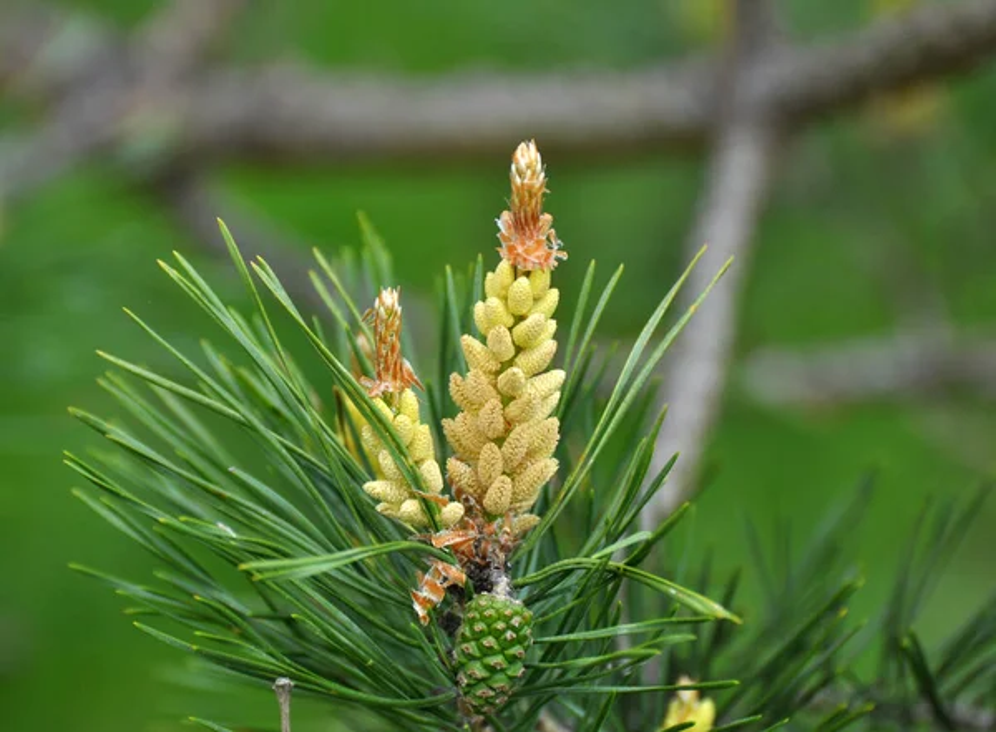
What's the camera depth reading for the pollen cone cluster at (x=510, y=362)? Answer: 22.4 cm
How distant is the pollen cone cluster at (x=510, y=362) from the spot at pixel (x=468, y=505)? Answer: 2.2 cm
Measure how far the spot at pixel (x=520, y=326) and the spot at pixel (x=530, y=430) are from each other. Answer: 1.4 cm
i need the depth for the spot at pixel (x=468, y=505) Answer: 23.3 cm
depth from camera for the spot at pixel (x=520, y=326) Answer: 22.0 cm
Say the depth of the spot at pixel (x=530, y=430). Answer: 22.5 cm
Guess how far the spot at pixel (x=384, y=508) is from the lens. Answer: 22.8 cm
